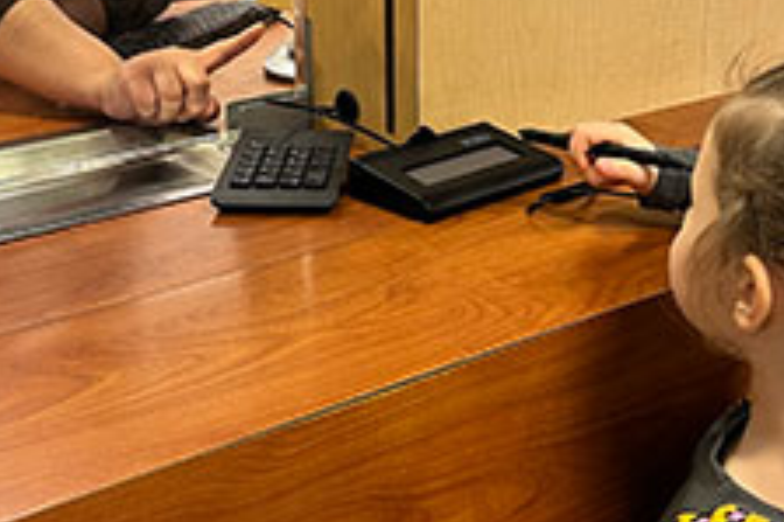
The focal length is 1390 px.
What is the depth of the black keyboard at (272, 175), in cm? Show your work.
Edges: (220, 173), (347, 173)
True span across the view ≈ 12.0 cm
Apparent span = 347 − 220 = 127 px
Depth = focal length × true span / apparent span = 1390 × 12.0 / 127 = 131.3 cm
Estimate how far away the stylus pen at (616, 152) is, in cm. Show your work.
Edges: (520, 137), (692, 163)
True span across the view ≈ 16.7 cm
Apparent span = √((692 − 520)² + (163 − 137)²) = 174 px
Depth = focal length × true span / apparent span = 1390 × 16.7 / 174 = 133.4 cm
